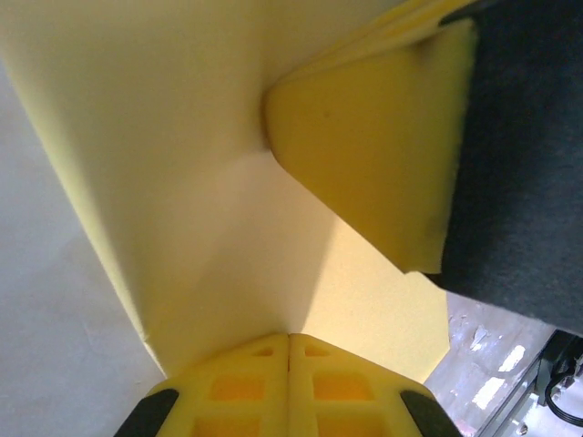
shallower of the surface at (515,292) and the surface at (475,308) - The surface at (515,292)
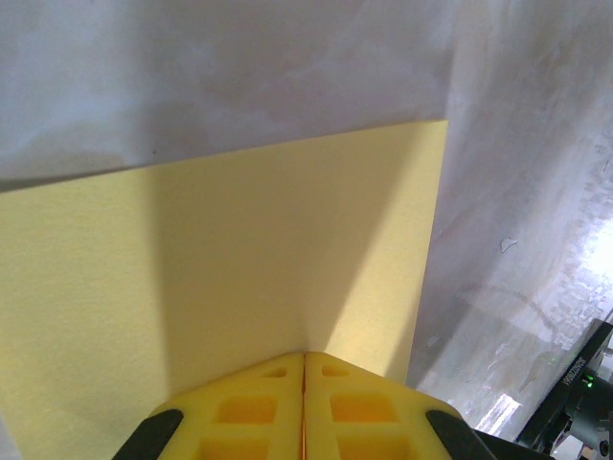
shallower of the surface at (238,168) and the surface at (355,315) - The surface at (238,168)
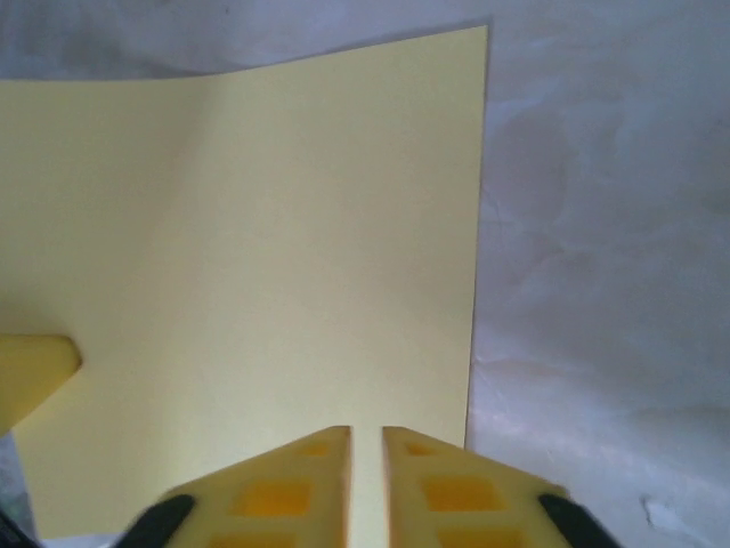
shallower of the surface at (138,170) and the surface at (398,31) - The surface at (398,31)
